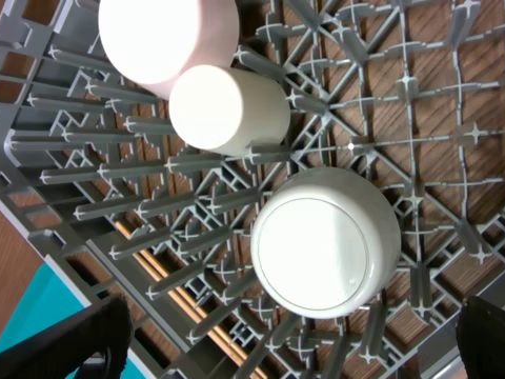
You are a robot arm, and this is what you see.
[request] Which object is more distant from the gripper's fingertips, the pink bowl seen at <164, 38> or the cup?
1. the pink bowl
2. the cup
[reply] 1.
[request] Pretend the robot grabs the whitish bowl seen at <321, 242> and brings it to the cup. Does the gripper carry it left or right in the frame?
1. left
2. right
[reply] 1.
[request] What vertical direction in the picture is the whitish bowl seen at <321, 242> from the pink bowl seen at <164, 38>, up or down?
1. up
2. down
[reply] 2.
